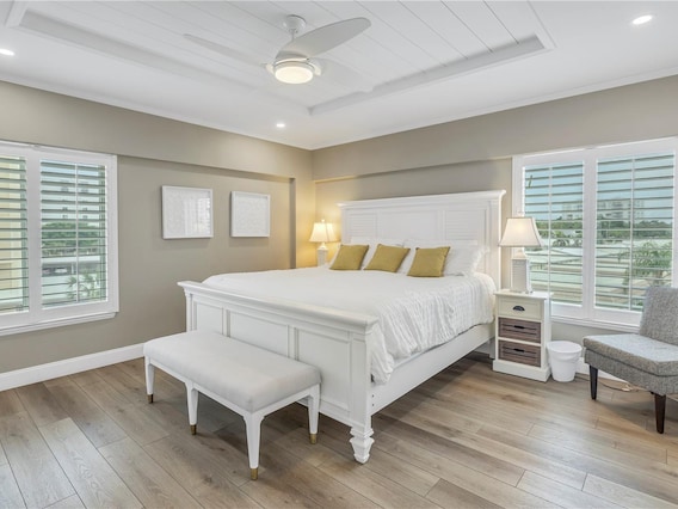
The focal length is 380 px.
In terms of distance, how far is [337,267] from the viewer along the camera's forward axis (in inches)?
180

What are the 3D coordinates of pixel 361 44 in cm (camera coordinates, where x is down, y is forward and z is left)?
(-154, 282, -16)

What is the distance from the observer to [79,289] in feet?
11.9

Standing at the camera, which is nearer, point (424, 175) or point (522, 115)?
point (522, 115)

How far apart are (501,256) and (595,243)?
32.8 inches

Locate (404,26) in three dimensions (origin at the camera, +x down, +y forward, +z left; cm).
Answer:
(-153, 259, -44)

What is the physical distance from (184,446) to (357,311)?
53.1 inches

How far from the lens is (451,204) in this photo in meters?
4.38

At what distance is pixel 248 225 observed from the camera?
503 centimetres

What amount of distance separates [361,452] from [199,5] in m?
2.82

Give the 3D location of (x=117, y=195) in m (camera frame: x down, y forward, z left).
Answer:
(-0.59, 3.84, 2.23)

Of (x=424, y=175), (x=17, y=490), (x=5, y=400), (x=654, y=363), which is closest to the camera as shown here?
(x=17, y=490)

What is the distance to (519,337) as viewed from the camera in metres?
3.56

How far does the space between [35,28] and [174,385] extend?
2771 millimetres

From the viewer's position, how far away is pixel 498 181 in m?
4.13

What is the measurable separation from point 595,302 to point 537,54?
225cm

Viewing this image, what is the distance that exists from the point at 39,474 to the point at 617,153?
478cm

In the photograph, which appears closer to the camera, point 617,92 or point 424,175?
point 617,92

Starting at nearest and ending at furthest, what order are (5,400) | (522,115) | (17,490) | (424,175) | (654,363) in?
(17,490) → (654,363) → (5,400) → (522,115) → (424,175)

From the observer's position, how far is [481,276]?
12.8 feet

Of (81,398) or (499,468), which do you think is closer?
(499,468)

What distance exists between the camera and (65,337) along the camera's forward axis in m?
3.55

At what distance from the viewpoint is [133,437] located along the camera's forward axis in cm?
244
